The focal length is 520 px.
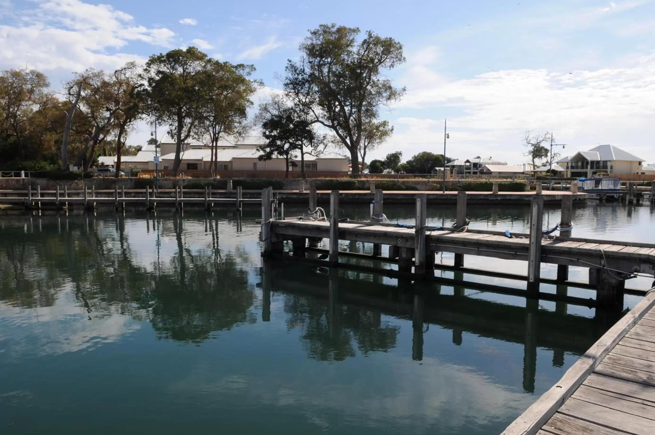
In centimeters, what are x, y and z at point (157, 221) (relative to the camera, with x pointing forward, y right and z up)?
(3781, -1224, -31)

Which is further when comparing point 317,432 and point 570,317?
point 570,317

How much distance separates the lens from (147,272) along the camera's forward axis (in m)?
20.4

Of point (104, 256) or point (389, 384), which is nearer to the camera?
point (389, 384)

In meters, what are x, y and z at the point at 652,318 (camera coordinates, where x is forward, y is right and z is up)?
(7.79, 4.87, -1.51)

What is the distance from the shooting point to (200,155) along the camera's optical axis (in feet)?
245

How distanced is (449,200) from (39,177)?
41.2 m

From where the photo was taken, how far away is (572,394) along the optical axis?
5.41 m

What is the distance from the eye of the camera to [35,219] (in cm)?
3859

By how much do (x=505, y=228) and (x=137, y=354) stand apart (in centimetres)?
2626

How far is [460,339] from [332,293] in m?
5.58

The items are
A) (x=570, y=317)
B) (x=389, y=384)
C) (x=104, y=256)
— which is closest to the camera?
(x=389, y=384)

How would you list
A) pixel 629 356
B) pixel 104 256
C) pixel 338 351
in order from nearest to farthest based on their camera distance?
pixel 629 356
pixel 338 351
pixel 104 256

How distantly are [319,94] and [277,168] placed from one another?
15.7m

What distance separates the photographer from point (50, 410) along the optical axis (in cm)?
874

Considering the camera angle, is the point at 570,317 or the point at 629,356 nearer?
the point at 629,356

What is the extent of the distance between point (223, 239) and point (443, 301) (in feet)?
53.8

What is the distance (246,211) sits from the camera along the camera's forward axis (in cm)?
4481

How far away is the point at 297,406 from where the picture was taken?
8840mm

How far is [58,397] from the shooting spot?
9214mm

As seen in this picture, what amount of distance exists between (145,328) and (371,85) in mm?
49608

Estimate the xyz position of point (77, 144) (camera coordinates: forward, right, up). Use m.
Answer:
(64.23, -30.56, 8.98)

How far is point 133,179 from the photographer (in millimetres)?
54177
